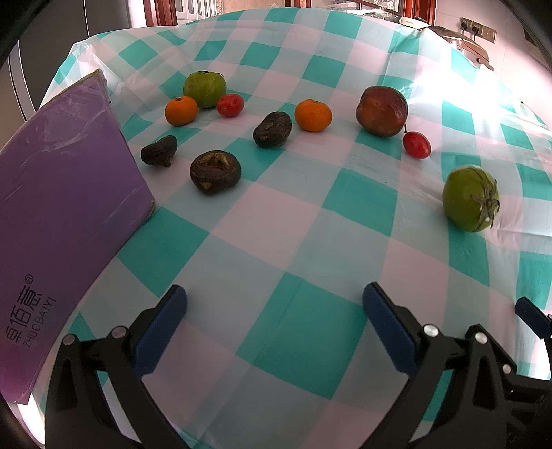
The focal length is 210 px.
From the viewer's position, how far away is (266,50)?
0.900 ft

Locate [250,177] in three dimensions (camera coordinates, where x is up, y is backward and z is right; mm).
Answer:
(43, -177, -21)

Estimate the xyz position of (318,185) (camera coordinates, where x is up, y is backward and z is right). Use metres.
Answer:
(0.034, -0.171, 0.036)

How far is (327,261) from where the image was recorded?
130 mm

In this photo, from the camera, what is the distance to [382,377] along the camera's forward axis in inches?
3.36

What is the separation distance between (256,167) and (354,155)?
0.329 ft

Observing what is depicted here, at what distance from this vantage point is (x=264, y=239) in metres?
0.14

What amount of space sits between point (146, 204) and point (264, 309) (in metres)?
0.12

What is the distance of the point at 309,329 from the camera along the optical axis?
105 mm

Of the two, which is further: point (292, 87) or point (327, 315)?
point (292, 87)

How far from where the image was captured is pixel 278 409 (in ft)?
0.26

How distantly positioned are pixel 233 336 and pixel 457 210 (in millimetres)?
194

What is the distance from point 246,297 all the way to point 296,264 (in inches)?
1.44

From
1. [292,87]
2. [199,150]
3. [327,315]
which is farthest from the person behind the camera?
[292,87]

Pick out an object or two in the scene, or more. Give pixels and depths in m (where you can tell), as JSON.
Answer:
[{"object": "counter", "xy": [311, 338], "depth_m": 0.102}, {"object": "purple box", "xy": [59, 207]}]

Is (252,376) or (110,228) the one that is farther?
(110,228)

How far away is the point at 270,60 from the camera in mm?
277

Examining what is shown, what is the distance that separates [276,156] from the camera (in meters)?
0.20
